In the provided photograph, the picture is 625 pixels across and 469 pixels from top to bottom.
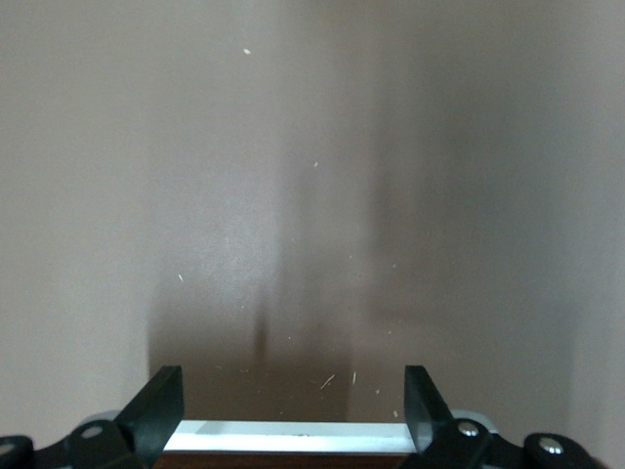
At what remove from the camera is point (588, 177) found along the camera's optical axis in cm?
31.0

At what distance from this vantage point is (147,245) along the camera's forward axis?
31.1cm

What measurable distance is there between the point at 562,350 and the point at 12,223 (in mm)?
473

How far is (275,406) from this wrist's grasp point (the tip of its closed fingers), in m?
0.178

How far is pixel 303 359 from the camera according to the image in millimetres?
319

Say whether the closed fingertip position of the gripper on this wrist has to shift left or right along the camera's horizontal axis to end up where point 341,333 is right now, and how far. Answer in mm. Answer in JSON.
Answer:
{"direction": "right", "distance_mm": 32}

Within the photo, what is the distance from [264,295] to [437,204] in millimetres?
162

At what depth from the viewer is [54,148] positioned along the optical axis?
30.5 cm

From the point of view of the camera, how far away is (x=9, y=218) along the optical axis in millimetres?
308

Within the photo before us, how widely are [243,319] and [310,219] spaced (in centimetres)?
10.1

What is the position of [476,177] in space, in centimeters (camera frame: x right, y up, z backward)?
(13.2, 5.0, -30.9)

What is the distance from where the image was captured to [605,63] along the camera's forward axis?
0.303 meters

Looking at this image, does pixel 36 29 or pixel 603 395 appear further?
pixel 603 395

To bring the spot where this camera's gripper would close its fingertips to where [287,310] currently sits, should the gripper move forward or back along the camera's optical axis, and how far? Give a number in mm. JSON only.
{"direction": "forward", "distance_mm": 152}

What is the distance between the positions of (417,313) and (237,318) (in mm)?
150

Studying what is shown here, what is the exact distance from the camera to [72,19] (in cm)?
29.7

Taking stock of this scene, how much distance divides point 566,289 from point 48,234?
0.435 metres

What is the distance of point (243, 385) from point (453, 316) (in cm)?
18.7

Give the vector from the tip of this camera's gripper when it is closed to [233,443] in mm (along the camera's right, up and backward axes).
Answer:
(-25, -27, 0)

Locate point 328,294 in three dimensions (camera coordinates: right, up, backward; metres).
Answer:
(0.011, -0.046, -0.315)

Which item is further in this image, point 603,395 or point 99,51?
point 603,395

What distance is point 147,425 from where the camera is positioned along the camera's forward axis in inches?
4.85

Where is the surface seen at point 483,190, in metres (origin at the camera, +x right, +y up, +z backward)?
(0.139, 0.040, -0.310)

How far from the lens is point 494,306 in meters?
0.317
